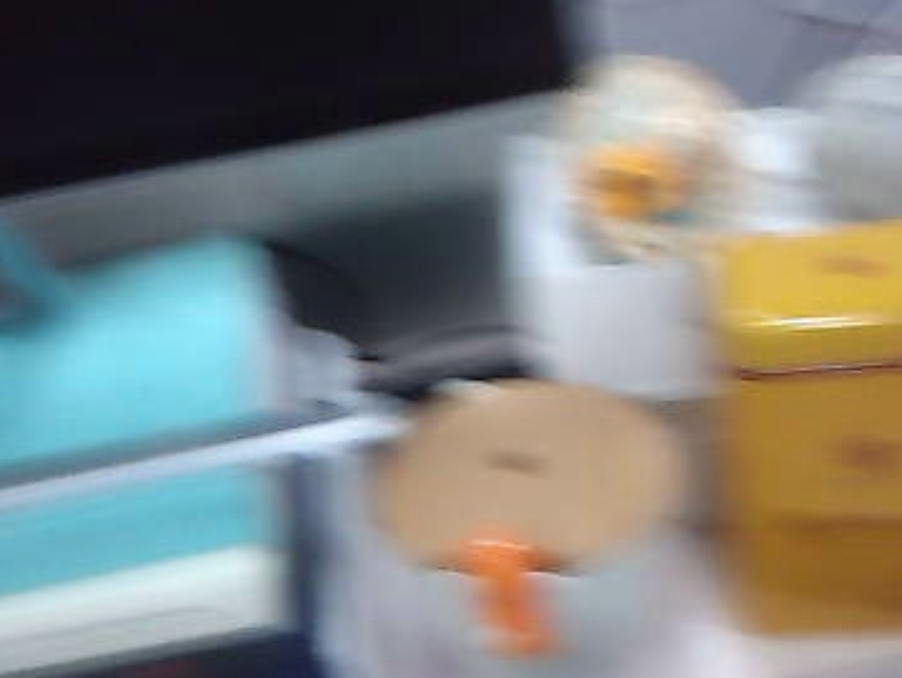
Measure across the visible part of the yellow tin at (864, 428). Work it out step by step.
Physical span ~ 14.1 cm
Edges: (864, 225), (864, 628)
Span in pixels = 628 - 225 = 403 px
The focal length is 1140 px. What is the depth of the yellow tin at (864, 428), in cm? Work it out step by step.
Depth = focal length * physical span / span in pixels = 1140 * 14.1 / 403 = 39.9 cm
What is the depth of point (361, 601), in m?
0.434
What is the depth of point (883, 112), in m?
0.395
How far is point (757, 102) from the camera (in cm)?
55.8
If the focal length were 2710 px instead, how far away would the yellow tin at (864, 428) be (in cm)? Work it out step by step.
Depth = focal length * physical span / span in pixels = 2710 * 14.1 / 403 = 94.8 cm
